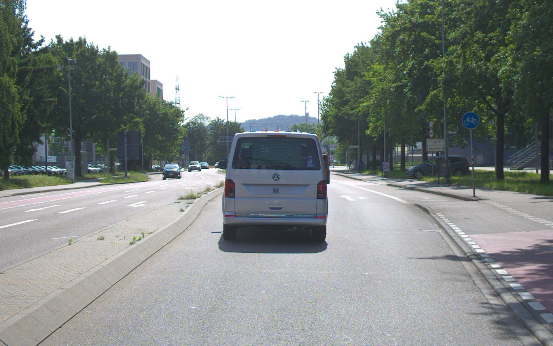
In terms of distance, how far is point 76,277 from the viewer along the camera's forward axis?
11.0 meters

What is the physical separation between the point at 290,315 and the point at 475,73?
3985 centimetres

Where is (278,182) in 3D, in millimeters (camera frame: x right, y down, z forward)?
(67, 212, 16268)

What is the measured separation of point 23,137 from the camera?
6331 cm

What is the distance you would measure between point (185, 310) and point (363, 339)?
211 cm

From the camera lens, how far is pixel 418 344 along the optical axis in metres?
8.27

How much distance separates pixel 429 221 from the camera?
2464 cm

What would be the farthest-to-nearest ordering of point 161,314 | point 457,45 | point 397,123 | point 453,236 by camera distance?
point 397,123
point 457,45
point 453,236
point 161,314

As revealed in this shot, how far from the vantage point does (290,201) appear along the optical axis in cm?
1624

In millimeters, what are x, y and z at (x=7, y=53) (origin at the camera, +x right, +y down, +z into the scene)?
(-15220, -6568, 56244)

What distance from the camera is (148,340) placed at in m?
8.18

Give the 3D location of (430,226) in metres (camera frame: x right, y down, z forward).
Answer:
(3.53, 1.29, 22.41)

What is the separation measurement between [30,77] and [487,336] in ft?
190

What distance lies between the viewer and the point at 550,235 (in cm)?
1841

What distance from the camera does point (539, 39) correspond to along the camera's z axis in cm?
4111

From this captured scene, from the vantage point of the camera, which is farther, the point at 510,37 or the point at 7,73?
the point at 7,73

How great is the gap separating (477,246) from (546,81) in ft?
84.5

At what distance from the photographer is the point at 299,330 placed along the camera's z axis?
29.1ft

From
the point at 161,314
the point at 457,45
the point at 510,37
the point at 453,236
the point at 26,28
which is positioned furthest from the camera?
the point at 26,28

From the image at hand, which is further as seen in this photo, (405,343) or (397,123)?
(397,123)

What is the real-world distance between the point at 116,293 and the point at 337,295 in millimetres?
2454

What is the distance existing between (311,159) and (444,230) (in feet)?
20.2

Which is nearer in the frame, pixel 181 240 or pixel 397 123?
pixel 181 240
